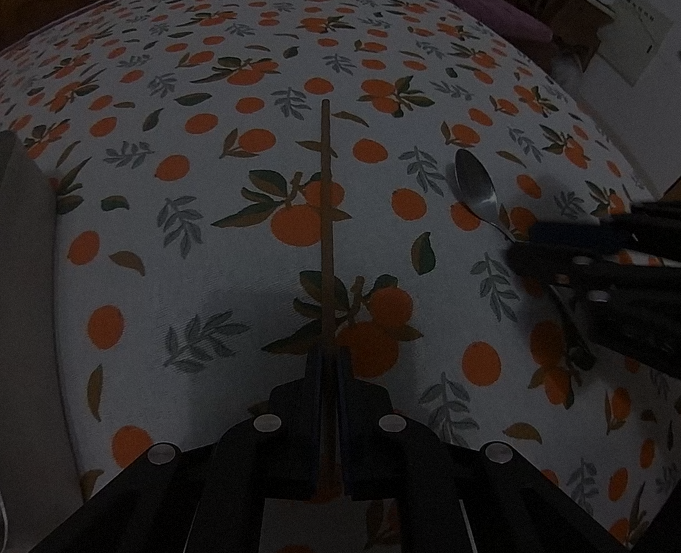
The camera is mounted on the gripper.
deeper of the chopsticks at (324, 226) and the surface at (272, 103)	the surface at (272, 103)
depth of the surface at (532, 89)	27.8 centimeters
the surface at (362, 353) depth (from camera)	14.1 centimeters
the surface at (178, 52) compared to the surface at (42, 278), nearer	the surface at (42, 278)
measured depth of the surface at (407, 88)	23.3 centimeters
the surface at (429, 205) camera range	18.0 centimeters
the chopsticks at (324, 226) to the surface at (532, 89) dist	29.3 centimeters
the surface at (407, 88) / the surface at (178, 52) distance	20.3 centimeters
